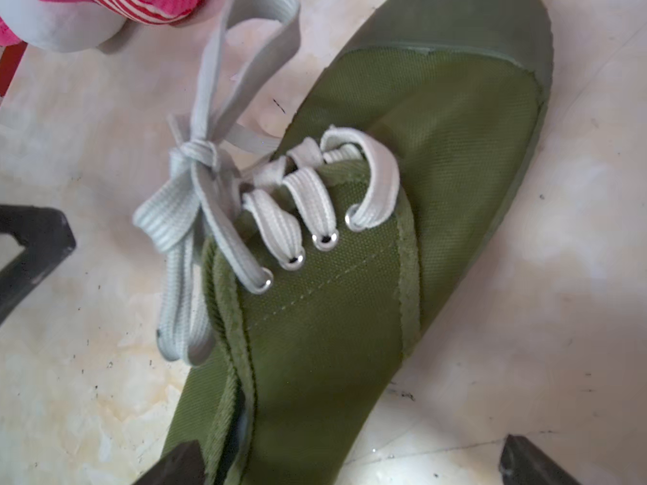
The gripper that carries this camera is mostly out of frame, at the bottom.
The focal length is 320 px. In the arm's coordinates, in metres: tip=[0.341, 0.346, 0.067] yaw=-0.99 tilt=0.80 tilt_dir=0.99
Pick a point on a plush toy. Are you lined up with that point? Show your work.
Plush toy: at (57, 25)
Where the gripper would land, going straight down: (396, 436)
Error right in the picture ≈ -0.226 m
Error up in the picture ≈ 0.253 m
Picture right, in the arm's axes = (cos(yaw), sin(yaw)) = (cos(-0.99), sin(-0.99)) = (0.549, -0.836)
Picture up, in the arm's axes = (-sin(yaw), cos(yaw)) = (0.836, 0.549)
Move = error right × picture right + error up × picture up = -0.226 × (0.549, -0.836) + 0.253 × (0.836, 0.549) = (0.087, 0.328) m
New position = tip + move = (0.341, 0.346) + (0.087, 0.328) = (0.428, 0.674) m
Length of the move = √(0.087² + 0.328²) = 0.339 m
Lined up (within 0.02 m)? 0.339 ≥ 0.02, so no
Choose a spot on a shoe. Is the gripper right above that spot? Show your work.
Shoe: at (294, 321)
Where the gripper would land, going straight down: (396, 436)
Error right in the picture ≈ -0.016 m
Error up in the picture ≈ 0.040 m
Picture right, in the arm's axes = (cos(yaw), sin(yaw)) = (cos(-0.99), sin(-0.99)) = (0.549, -0.836)
Picture up, in the arm's axes = (-sin(yaw), cos(yaw)) = (0.836, 0.549)
Move = error right × picture right + error up × picture up = -0.016 × (0.549, -0.836) + 0.040 × (0.836, 0.549) = (0.025, 0.035) m
New position = tip + move = (0.341, 0.346) + (0.025, 0.035) = (0.366, 0.381) m
Length of the move = √(0.025² + 0.035²) = 0.043 m
Lined up (within 0.02 m)? 0.043 ≥ 0.02, so no
